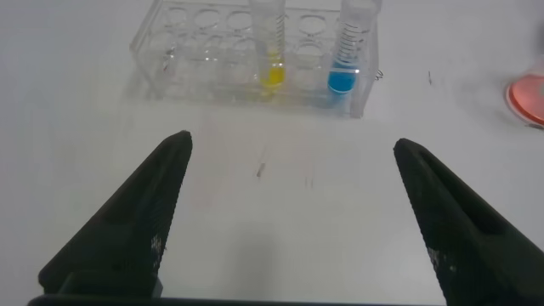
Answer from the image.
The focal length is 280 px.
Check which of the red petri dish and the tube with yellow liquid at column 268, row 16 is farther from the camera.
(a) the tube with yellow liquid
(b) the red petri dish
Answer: b
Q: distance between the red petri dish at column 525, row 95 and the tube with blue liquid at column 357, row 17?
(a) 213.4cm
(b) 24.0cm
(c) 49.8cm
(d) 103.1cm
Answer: b
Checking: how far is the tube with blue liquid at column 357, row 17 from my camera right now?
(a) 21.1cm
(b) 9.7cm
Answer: a
